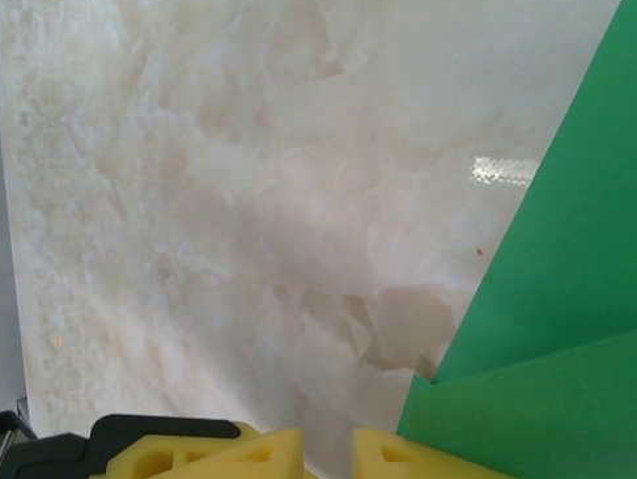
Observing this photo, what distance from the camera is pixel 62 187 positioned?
361 mm

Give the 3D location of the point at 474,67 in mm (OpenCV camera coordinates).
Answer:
(35, -38, 116)

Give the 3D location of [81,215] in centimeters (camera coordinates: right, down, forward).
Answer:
(-15.4, -1.6, 33.6)

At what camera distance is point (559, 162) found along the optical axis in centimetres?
10.2

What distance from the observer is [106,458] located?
0.422 ft

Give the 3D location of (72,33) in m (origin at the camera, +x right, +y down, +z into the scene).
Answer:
(-0.146, -0.122, 0.309)

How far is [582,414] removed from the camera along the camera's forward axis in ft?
0.235

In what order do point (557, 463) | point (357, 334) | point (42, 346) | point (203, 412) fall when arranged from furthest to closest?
point (42, 346) → point (203, 412) → point (357, 334) → point (557, 463)

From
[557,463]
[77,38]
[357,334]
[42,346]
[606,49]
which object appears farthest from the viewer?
[42,346]

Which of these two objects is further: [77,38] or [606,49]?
[77,38]

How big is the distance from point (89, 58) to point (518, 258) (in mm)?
272

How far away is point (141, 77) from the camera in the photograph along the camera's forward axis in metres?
0.245

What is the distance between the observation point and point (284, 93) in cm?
16.7

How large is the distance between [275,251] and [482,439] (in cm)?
11.4

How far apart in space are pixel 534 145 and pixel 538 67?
16mm

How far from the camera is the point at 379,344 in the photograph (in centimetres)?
14.7

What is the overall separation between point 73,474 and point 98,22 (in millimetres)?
237

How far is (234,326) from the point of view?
20.6cm

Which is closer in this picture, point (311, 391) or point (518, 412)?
point (518, 412)

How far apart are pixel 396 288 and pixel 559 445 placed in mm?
71

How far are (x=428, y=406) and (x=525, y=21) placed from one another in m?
0.080

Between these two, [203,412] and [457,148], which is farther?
[203,412]

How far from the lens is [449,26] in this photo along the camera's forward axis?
0.119 m
